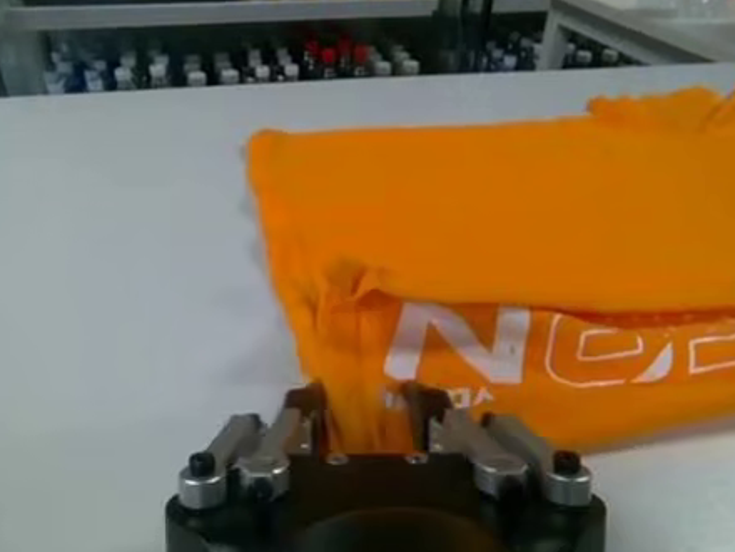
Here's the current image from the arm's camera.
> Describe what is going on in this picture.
A dark two-fingered gripper is at the near edge of a folded piece of printed clothing on a table. Behind the table, rows of small bottles stand on a low shelf, most with pale caps and a few with red ones.
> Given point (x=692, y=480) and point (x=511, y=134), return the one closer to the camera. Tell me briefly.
Point (x=692, y=480) is nearer.
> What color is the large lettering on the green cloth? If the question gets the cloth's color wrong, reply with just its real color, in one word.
Orange
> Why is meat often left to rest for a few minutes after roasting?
Resting helps the meat hold on to its juices when it is cut.
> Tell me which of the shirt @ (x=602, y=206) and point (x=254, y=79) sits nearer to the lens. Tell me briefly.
I'd say the shirt @ (x=602, y=206).
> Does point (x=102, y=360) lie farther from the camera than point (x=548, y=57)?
Nope.
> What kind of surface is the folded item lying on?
It is lying on a smooth, pale tabletop.
